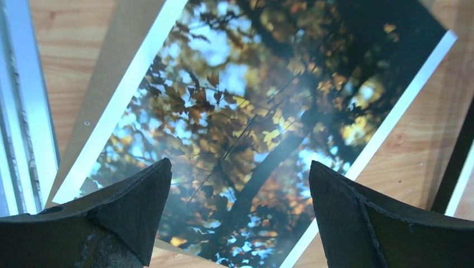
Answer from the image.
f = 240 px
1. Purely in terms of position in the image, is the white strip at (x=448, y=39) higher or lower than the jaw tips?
higher
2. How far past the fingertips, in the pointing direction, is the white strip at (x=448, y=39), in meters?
0.194 meters
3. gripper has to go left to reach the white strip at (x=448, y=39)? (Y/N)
N
